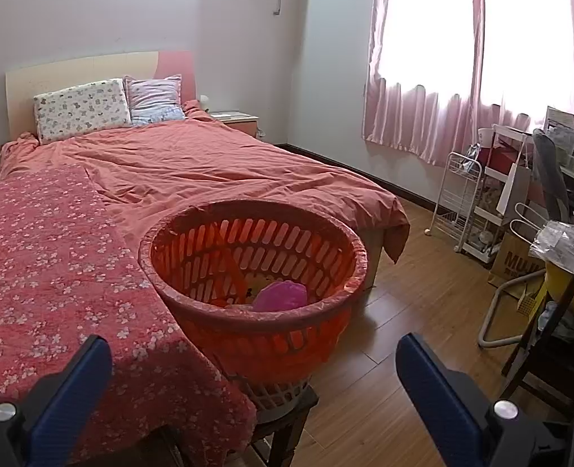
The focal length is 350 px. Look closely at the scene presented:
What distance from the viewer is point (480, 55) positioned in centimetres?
179.0

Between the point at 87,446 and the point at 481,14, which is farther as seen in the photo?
the point at 481,14

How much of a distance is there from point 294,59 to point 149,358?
11.395ft

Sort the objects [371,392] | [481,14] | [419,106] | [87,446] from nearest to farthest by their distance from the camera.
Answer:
[87,446]
[371,392]
[481,14]
[419,106]

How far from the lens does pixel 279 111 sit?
3.387 metres

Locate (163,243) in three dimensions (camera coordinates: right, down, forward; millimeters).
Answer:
(-170, 13, 458)

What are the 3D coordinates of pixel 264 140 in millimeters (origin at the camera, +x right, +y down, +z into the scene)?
(-220, -936, 3406)

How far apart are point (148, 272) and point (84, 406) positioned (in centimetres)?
30.4

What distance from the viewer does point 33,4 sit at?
155.3cm

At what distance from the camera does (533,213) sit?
1464 mm

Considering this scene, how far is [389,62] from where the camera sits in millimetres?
2426

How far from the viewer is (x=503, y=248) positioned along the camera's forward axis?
1.610m

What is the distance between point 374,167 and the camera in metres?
2.865

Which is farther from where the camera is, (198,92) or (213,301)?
(198,92)

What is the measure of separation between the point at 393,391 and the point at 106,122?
2.281 m

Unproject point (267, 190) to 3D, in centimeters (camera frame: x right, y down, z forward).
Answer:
(-6.9, -15.5, 123.7)

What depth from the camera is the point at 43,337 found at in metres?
0.246

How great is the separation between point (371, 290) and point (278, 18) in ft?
8.960

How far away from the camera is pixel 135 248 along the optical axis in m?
0.807

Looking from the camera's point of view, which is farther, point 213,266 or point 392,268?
point 392,268

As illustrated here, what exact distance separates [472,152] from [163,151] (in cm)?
179.0

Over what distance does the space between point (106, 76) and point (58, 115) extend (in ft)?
1.601

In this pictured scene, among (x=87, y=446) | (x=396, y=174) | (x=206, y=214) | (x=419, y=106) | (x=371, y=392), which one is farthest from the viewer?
(x=396, y=174)
